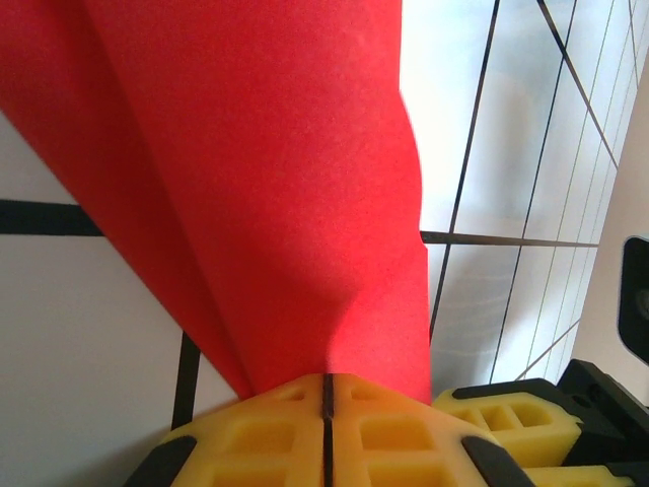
| point column 620, row 438 depth from viewpoint | 13 cm. |
| distance camera to point column 163, row 397 | 7 cm. |
| farther item, point column 286, row 205 vs point column 627, row 406 | Point column 627, row 406. |
